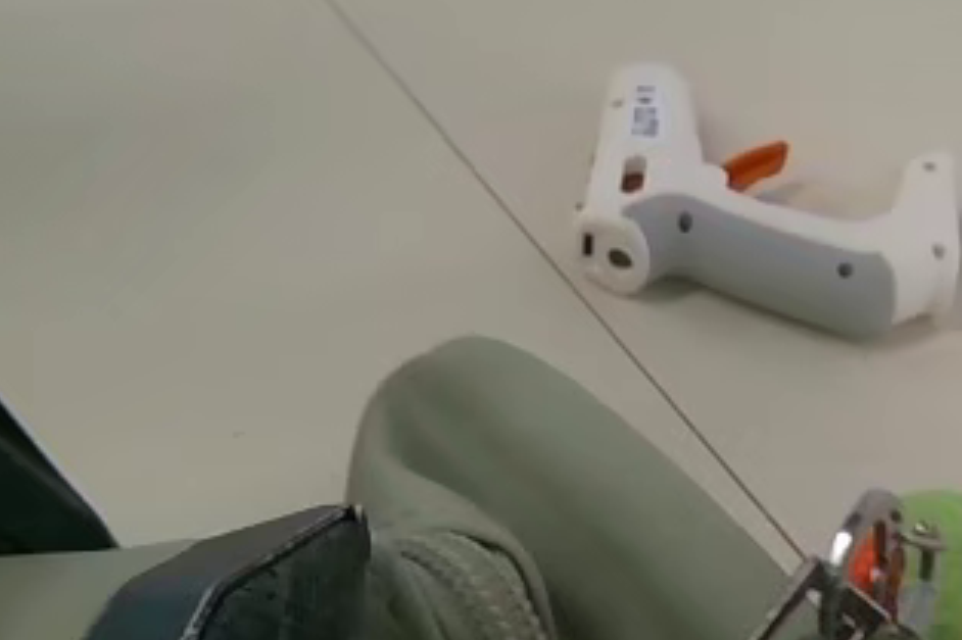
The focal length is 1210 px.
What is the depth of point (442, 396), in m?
0.138
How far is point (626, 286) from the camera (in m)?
0.386
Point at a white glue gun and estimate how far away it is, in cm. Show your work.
Position in the image: (666, 215)
Edges: (593, 168), (957, 254)
Size in the image = √((957 − 593)² + (254 − 168)²) = 374 px
Physical size ≈ 12.4 cm
Depth = focal length × physical size / size in the image = 1210 × 12.4 / 374 = 40.1 cm
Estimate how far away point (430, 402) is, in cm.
13.8
